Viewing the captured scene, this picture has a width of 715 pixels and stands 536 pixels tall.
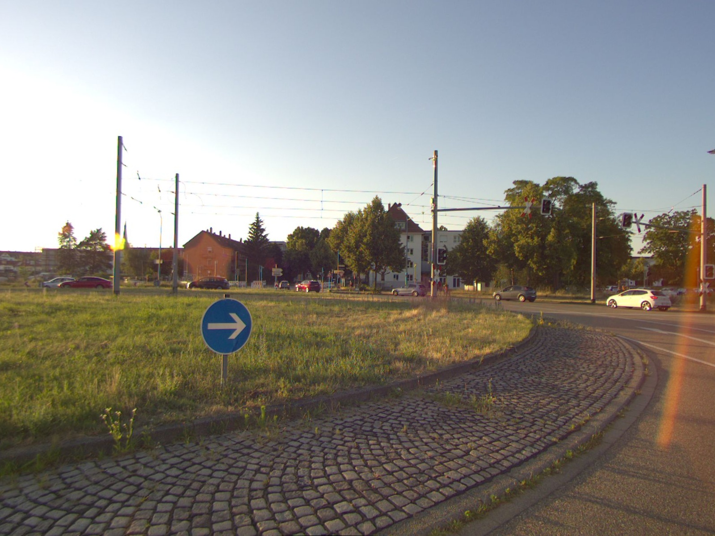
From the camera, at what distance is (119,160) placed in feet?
78.2

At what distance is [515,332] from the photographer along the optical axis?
34.0ft

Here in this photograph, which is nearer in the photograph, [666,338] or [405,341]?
[405,341]

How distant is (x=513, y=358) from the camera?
25.4ft

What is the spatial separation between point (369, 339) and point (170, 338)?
11.7ft

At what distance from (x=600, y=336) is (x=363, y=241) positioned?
4565cm

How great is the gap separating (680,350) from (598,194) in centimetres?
4371

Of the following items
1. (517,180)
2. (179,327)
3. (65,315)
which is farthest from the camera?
(517,180)

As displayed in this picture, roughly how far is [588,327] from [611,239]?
52997mm

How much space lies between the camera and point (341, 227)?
68.3m

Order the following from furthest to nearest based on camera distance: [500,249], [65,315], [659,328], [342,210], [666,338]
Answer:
[342,210], [500,249], [659,328], [666,338], [65,315]

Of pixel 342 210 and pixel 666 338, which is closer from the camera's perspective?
pixel 666 338

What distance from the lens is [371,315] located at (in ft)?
44.5

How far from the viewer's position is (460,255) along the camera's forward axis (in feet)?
195

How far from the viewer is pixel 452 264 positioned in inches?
2109

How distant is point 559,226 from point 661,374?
41.6 m

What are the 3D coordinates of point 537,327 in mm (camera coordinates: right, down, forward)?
(5157, 1633, 12931)

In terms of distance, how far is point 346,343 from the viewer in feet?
25.3

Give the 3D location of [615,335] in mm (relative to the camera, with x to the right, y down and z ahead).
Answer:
(6799, 1713, 12039)

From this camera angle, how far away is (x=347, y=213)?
69837 mm

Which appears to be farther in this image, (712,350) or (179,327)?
(712,350)

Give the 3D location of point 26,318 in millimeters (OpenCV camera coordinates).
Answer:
(-7081, 1037, 9006)

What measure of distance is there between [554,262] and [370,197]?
78.9 ft
